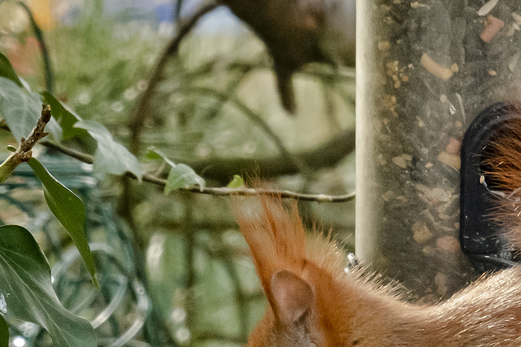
1. please estimate depth for the black plastic feeding port at (488,184)
I'd say 580 mm.
2. How long is the black plastic feeding port at (488,184)?
Estimated 66 mm.
